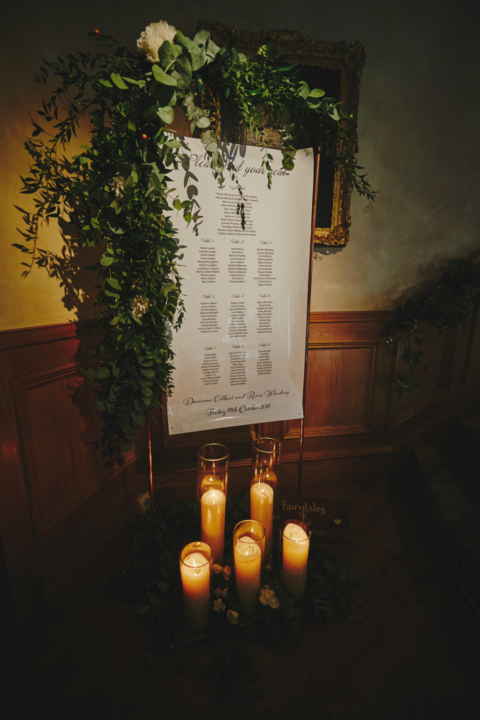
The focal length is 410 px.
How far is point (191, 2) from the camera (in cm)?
131.6
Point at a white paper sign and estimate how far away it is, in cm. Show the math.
Pixel: (241, 289)
Opposite edges: (230, 425), (252, 147)
Span in pixels = sqrt((252 - 230)**2 + (425 - 147)**2) = 279 px
Actual span ~ 85.7 cm
Distance from the camera = focal length * actual span / span in pixels = 410 * 85.7 / 279 = 125.9 cm
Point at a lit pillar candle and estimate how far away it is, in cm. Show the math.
Pixel: (196, 589)
Opposite edges: (194, 552), (198, 629)
Span in pixels = sqrt((198 - 194)**2 + (629 - 552)**2) = 77 px
Actual span ~ 20.0 cm
Distance from the camera = focal length * actual span / span in pixels = 410 * 20.0 / 77 = 106.5 cm
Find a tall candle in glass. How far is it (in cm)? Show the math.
Pixel: (266, 485)
Opposite edges: (266, 438), (266, 561)
Span in pixels = 561 - 438 = 123 px
Actual span ~ 39.9 cm
Distance from the camera = focal length * actual span / span in pixels = 410 * 39.9 / 123 = 133.0 cm
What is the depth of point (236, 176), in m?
1.185
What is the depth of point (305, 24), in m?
1.402
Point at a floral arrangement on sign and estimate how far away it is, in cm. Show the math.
Pixel: (140, 186)
Opposite edges: (101, 449), (205, 32)
Span in pixels = sqrt((205 - 101)**2 + (449 - 32)**2) = 430 px
Actual span ~ 107.7 cm
Distance from the camera = focal length * actual span / span in pixels = 410 * 107.7 / 430 = 102.7 cm
